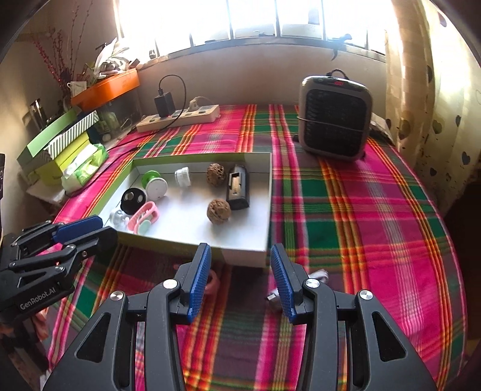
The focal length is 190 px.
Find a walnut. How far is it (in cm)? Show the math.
Location: (218, 209)
Edge pixels: (212, 200), (224, 222)
Span in the image = sqrt((224 - 212)^2 + (222 - 200)^2) = 25 px
Actual span ≈ 2.8 cm
Depth = focal length * actual span / span in the image = 190 * 2.8 / 25 = 21.3 cm
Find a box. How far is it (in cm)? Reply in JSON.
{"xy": [239, 241], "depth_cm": 19.3}
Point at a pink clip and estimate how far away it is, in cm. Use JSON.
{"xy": [147, 212], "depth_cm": 21.2}
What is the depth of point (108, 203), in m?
0.234
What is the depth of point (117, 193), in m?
0.253
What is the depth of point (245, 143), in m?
0.336
